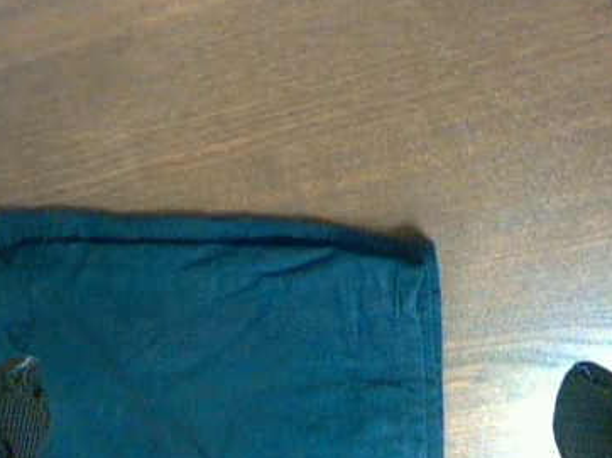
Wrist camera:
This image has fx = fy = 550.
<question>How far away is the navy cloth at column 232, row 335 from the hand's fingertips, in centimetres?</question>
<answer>27.1</answer>
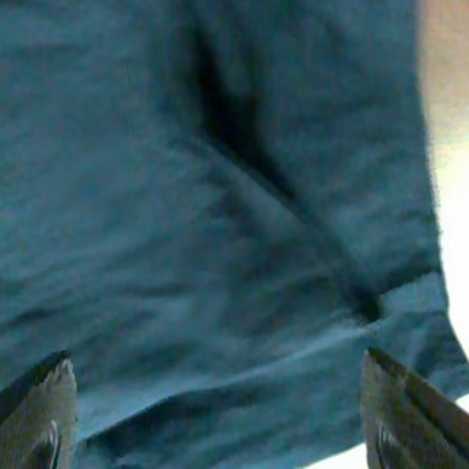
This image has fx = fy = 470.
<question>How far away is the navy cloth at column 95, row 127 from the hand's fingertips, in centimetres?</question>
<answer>12.9</answer>
